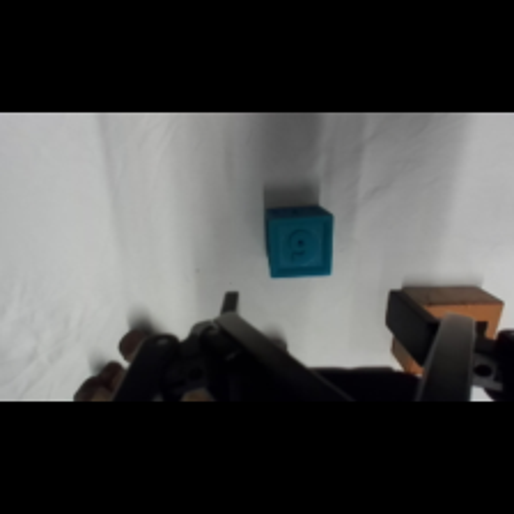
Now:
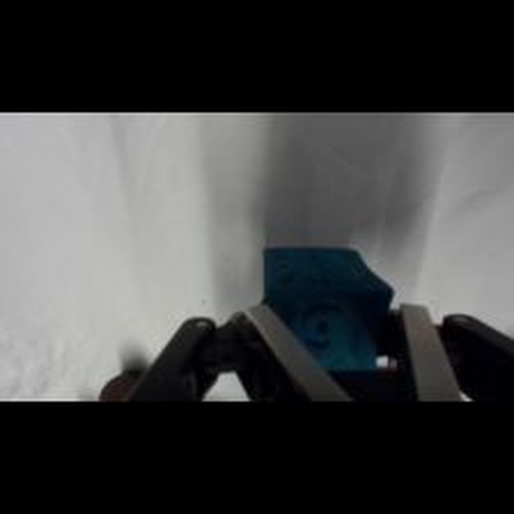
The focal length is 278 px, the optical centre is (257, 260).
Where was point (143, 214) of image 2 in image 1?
[152, 205]
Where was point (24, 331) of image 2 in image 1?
[44, 304]
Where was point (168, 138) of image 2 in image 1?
[173, 151]
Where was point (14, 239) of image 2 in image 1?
[44, 227]
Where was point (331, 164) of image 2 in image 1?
[285, 169]
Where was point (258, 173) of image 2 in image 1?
[236, 175]
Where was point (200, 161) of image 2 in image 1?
[196, 167]
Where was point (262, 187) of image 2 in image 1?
[239, 185]
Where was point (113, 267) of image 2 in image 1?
[126, 246]
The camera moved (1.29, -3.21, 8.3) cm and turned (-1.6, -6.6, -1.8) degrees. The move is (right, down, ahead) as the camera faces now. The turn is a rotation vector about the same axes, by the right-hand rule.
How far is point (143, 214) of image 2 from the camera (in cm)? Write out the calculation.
In image 1: (152, 205)
Lens distortion: small
With the camera's turn undone = (152, 205) rotated by (1.6, 6.6, 1.8) degrees = (189, 196)
Disparity in x = 189 - 143 = 46 px
Pixels from centre = 189 - 257 = -68 px
Depth = (focal length * move right - pixels from centre * move ahead) / disparity = (278 * 1.29 - (-68) * 8.3) / 46 = (358.62 - (-564.4)) / 46 = 923.02 / 46 = 20.1 cm
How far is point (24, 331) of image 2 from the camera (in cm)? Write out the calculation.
In image 1: (44, 304)
Lens distortion: small
With the camera's turn undone = (44, 304) rotated by (1.6, 6.6, 1.8) degrees = (90, 287)
Disparity in x = 90 - 24 = 66 px
Pixels from centre = 90 - 257 = -167 px
Depth = (focal length * move right - pixels from centre * move ahead) / disparity = (278 * 1.29 - (-167) * 8.3) / 66 = (358.62 - (-1386.1)) / 66 = 1744.72 / 66 = 26.4 cm
